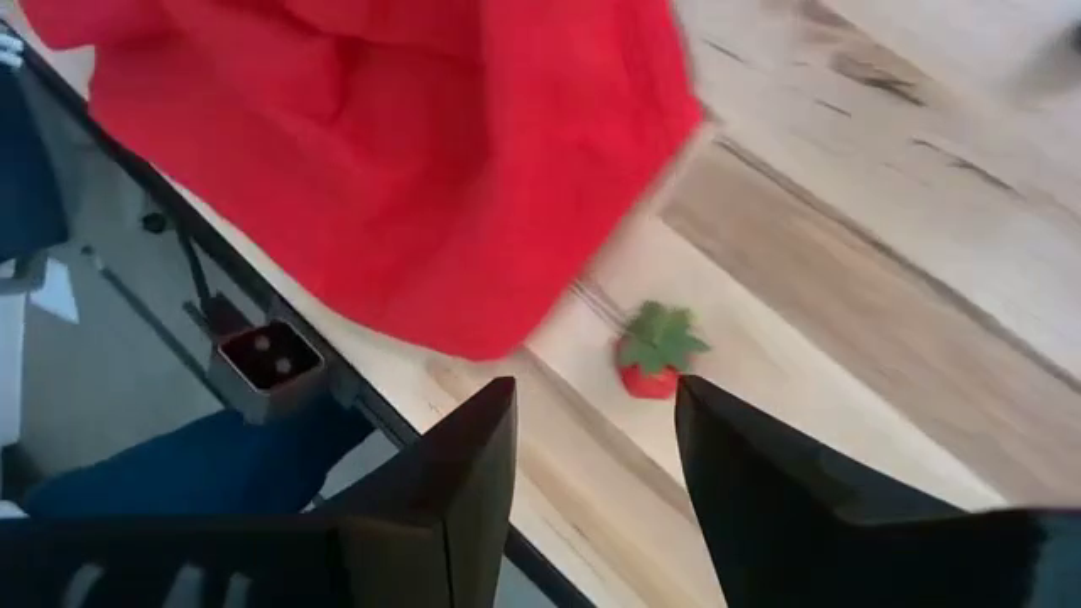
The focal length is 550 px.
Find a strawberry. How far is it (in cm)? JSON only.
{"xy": [659, 345], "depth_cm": 20.6}
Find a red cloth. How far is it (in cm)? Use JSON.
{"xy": [426, 141], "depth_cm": 24.7}
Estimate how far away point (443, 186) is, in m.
0.248
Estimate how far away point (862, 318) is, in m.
0.196
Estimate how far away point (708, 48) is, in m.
0.193
